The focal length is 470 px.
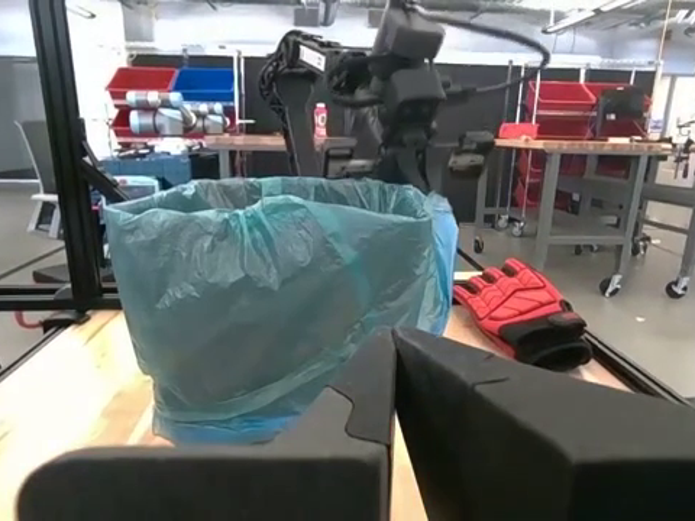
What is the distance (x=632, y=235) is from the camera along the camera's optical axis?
11.111ft

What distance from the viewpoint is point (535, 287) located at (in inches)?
26.29

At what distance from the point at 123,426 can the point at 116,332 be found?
0.234 metres

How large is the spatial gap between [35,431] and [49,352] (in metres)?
0.179

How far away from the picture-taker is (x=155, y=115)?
8.199 ft

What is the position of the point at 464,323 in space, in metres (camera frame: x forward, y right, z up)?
(0.711, 0.176, -0.095)

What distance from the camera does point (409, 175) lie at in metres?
0.453

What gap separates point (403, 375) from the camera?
0.292 feet

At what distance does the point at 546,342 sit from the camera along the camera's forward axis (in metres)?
0.575

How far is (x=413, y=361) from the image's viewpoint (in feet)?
0.286

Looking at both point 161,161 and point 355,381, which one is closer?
point 355,381

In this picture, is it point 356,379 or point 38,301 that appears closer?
point 356,379

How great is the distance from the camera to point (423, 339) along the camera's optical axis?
0.093m

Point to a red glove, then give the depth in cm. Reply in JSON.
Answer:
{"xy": [521, 307], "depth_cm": 63.9}

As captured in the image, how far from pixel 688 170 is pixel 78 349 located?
3993 millimetres

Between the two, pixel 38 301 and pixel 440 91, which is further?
pixel 38 301

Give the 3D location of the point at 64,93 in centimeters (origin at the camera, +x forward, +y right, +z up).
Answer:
(64.9, -39.6, 23.4)

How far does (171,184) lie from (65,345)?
1.919 m
